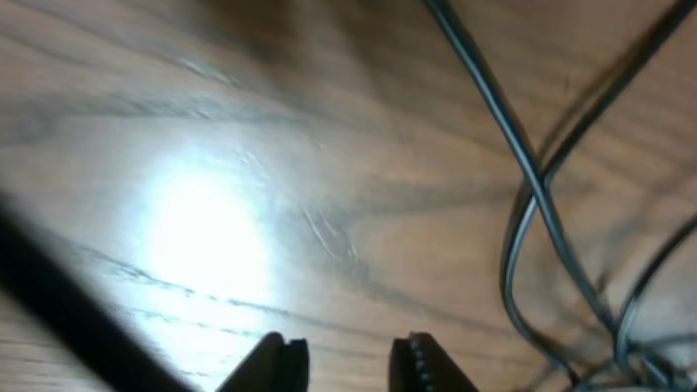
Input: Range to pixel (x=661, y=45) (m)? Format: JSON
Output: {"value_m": 0.160}
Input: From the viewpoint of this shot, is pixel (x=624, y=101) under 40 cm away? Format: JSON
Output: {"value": true}
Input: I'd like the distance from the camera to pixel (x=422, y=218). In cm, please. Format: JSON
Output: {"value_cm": 17.1}
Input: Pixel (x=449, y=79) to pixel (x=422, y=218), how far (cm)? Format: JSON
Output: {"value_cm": 5.1}
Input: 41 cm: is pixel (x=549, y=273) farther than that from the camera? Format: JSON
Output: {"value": false}
